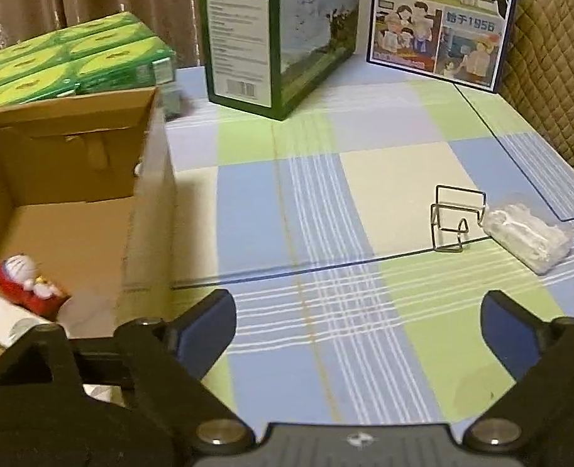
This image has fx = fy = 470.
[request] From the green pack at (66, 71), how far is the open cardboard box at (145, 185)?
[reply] The real-world distance between the green pack at (66, 71) and the open cardboard box at (145, 185) is approximately 32.1 cm.
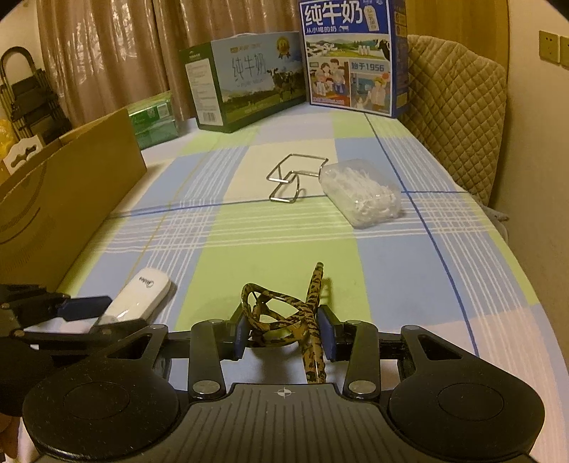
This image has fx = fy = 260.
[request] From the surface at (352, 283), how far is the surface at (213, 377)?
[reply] The real-world distance between the surface at (352, 283) and the surface at (213, 377) is approximately 16.2 cm.
